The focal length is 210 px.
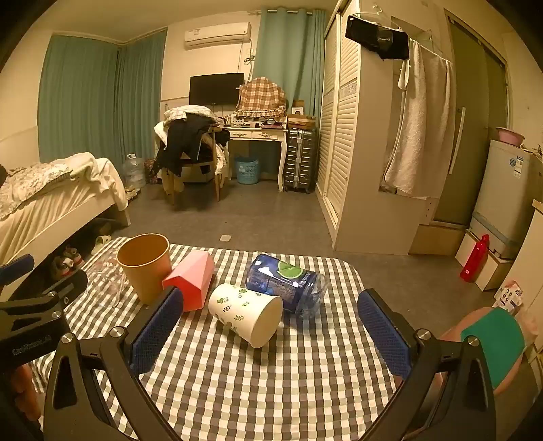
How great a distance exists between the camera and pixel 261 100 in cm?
213.4

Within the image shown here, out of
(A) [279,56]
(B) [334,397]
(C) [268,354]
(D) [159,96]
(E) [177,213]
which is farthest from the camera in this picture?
(D) [159,96]

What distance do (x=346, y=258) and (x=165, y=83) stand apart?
3.15 m

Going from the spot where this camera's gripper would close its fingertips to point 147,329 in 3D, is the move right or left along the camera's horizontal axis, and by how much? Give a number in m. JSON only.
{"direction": "left", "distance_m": 0.052}

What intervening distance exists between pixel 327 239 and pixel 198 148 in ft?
3.85

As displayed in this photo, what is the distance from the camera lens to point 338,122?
157.5 cm

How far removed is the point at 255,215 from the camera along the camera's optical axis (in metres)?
1.76

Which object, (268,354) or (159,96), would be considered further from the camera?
(159,96)

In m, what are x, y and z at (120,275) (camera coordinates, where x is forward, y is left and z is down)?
(0.318, 0.289, 0.092)

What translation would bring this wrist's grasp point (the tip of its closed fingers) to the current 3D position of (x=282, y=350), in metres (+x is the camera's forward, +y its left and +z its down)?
(0.107, -0.013, 0.123)

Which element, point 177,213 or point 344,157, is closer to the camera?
point 344,157

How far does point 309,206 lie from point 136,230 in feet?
5.13

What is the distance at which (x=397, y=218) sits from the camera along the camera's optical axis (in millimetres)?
1181

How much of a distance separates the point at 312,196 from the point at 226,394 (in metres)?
2.22

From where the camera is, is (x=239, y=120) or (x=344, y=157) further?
(x=239, y=120)

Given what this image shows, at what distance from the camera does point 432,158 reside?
0.93m

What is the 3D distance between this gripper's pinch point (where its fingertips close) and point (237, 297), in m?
0.13

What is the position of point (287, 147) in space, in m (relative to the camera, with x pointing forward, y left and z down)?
(2.112, -0.170, -0.850)

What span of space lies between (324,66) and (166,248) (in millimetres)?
2694

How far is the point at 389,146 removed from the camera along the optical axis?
98.7 cm

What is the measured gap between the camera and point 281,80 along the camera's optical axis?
6.858ft

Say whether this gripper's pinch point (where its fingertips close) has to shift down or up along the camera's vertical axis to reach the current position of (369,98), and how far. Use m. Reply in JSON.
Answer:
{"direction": "up", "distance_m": 0.731}

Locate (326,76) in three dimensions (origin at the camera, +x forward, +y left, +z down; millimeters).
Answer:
(1881, -631, -1734)

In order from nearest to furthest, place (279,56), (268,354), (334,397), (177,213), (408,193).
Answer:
(334,397) → (268,354) → (408,193) → (177,213) → (279,56)

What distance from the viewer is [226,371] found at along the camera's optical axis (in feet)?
0.66

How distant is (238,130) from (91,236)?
1.77 metres

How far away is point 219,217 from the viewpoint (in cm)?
168.8
